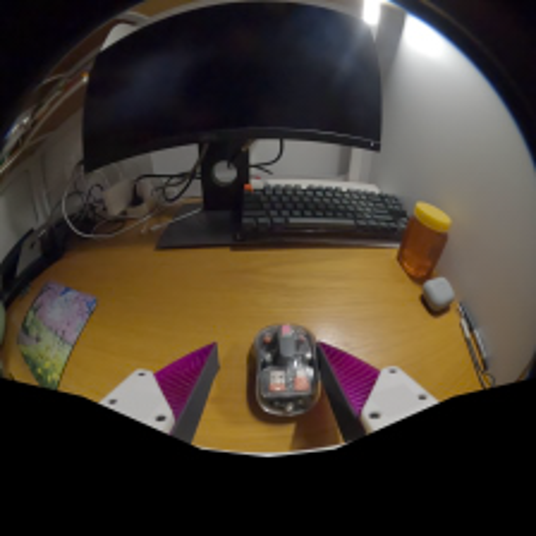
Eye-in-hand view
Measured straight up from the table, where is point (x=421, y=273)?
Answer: It's 1.5 cm up.
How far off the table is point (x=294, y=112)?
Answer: It's 22.4 cm up.
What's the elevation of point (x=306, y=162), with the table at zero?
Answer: It's 9.0 cm up.
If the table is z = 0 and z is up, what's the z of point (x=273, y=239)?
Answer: Its height is 1.7 cm.
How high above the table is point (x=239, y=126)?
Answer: Its height is 19.9 cm.
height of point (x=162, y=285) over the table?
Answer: It's 0.0 cm up.
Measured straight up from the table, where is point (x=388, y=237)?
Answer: It's 2.1 cm up.
